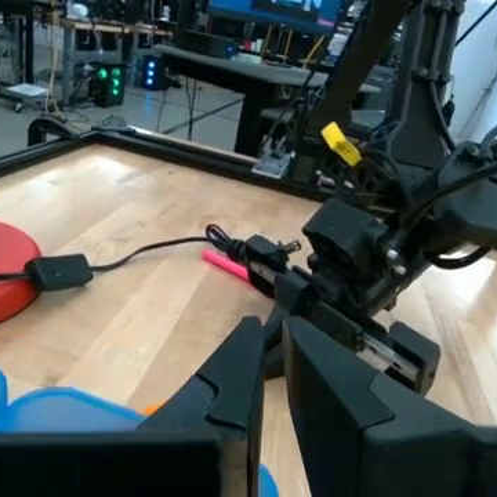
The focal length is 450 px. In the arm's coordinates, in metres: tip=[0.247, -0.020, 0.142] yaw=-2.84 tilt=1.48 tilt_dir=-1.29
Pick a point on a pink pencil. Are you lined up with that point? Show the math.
Pink pencil: at (225, 261)
Where the gripper would land if lowered vertically: below the picture
Offset right in the picture: about 0.020 m
Offset up in the picture: about 0.337 m
Picture right, in the arm's axes = (cos(yaw), sin(yaw)) = (cos(-2.84), sin(-2.84)) = (-0.955, -0.297)
Picture up, in the arm's axes = (-sin(yaw), cos(yaw)) = (0.297, -0.955)
Move = offset right * picture right + offset up * picture up = 0.020 * (-0.955, -0.297) + 0.337 * (0.297, -0.955) = (0.081, -0.328) m
Goal = tip + move = (0.247, -0.020) + (0.081, -0.328) = (0.328, -0.348) m
Length of the move = sqrt(0.081^2 + (-0.328)^2) = 0.338 m
Lined up (within 0.02 m)? 0.338 >= 0.02, so no
